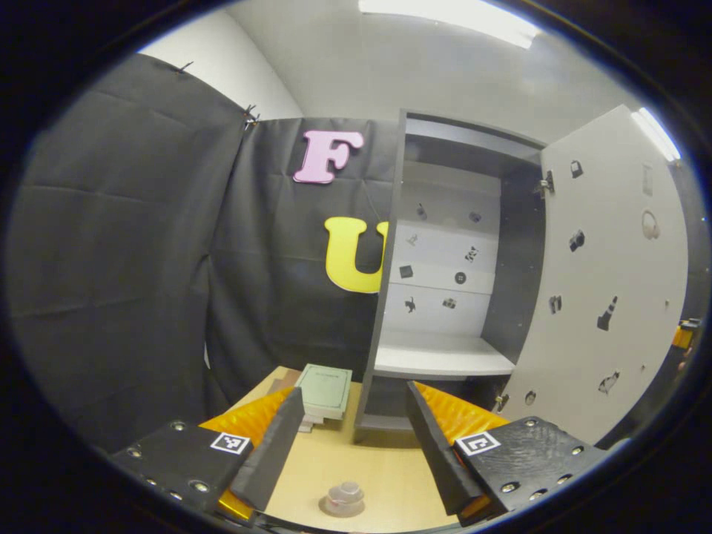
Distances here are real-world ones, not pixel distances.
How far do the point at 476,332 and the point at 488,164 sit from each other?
61.7cm

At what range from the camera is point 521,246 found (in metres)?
0.530

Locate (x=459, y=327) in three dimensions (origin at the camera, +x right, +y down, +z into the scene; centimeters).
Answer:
(34.7, 22.8, 71.6)

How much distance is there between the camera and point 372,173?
37.46 inches

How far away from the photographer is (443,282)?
2.357 feet

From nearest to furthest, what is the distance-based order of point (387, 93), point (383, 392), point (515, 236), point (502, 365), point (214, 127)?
point (502, 365)
point (515, 236)
point (383, 392)
point (214, 127)
point (387, 93)

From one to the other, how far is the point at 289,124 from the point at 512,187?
3.441 ft

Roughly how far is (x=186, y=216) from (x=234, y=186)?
0.290m

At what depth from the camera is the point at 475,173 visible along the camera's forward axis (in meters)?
0.695

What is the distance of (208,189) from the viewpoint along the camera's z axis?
82.2 centimetres

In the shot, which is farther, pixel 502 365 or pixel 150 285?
pixel 150 285

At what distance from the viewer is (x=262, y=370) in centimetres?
91.8

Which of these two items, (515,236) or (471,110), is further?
(471,110)

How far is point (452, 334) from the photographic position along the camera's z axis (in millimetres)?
712

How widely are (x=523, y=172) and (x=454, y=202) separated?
26.7 cm

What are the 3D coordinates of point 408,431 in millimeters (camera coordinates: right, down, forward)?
(138, 485, 466)

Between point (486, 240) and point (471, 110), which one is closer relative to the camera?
point (486, 240)

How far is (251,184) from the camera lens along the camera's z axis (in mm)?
937

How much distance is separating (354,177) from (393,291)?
0.578m

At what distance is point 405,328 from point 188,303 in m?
0.822

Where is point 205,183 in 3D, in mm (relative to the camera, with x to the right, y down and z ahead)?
(-639, -408, 806)

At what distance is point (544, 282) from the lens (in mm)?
406

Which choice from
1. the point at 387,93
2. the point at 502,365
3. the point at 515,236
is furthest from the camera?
the point at 387,93
